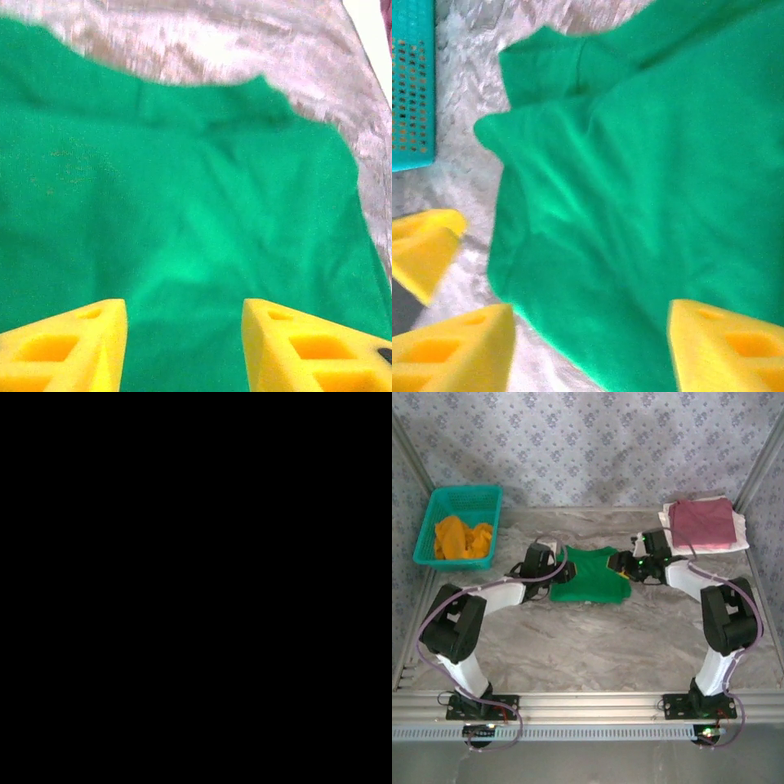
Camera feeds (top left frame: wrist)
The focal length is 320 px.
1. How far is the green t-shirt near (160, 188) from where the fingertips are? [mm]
80 millimetres.
